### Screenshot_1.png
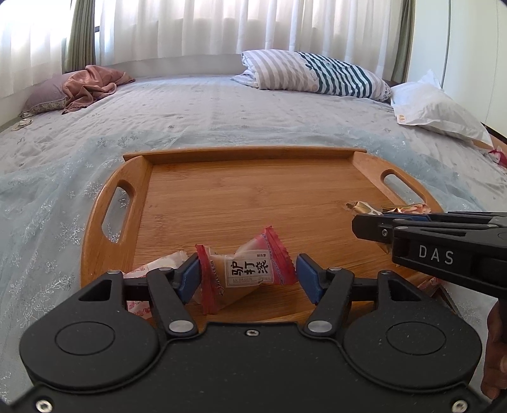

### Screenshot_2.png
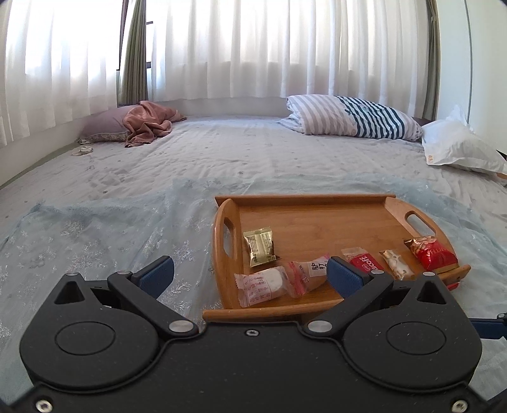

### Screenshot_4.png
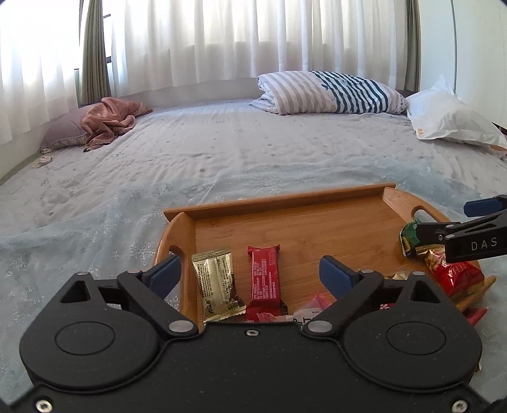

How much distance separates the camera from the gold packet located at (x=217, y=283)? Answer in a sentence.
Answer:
The camera is separated from the gold packet located at (x=217, y=283) by 20.9cm.
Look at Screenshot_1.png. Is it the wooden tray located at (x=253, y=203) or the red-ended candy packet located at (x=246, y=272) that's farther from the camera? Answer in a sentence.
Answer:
Seen from the camera, of the wooden tray located at (x=253, y=203) and the red-ended candy packet located at (x=246, y=272) the further one is the wooden tray.
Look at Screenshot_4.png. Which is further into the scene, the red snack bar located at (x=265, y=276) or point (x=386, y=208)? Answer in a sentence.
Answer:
Between point (x=386, y=208) and the red snack bar located at (x=265, y=276), the one that lies farther from the camera is point (x=386, y=208).
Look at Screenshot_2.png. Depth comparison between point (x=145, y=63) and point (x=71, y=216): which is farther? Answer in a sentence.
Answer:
Between point (x=145, y=63) and point (x=71, y=216), the more distant from the lens is point (x=145, y=63).
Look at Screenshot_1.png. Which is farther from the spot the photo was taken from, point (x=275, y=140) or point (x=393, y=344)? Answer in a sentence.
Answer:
Comparing how far point (x=275, y=140) and point (x=393, y=344) are from the camera, the farther is point (x=275, y=140).
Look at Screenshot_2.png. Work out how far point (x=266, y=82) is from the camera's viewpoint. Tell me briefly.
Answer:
Along the camera's viewing axis, point (x=266, y=82) is 151.0cm out.
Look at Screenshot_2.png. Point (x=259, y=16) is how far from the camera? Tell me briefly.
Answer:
The range from the camera to point (x=259, y=16) is 127.3cm.
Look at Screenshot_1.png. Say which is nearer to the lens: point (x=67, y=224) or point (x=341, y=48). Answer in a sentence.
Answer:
Between point (x=341, y=48) and point (x=67, y=224), the nearer to the camera turns out to be point (x=67, y=224).
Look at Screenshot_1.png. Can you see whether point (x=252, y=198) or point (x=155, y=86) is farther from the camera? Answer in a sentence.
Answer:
Of point (x=252, y=198) and point (x=155, y=86), the more distant from the viewpoint is point (x=155, y=86).
